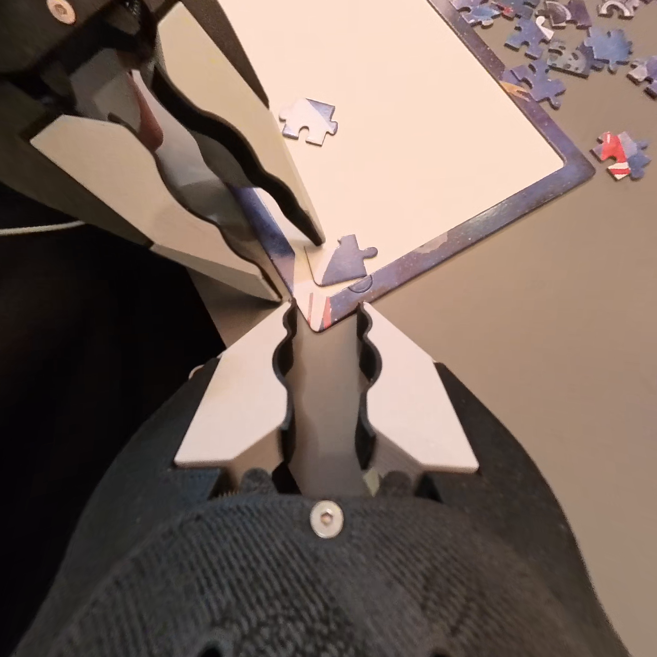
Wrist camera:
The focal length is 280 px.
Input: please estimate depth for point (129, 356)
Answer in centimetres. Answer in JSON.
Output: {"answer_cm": 14.3}
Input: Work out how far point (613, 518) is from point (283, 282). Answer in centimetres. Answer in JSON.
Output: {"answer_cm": 21.1}
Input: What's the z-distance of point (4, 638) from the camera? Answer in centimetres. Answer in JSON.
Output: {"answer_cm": 11.1}
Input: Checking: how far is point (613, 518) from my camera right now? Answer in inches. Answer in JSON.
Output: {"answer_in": 5.5}
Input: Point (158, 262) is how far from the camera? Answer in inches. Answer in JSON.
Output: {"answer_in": 6.2}
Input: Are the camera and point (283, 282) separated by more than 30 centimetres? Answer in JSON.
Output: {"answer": false}
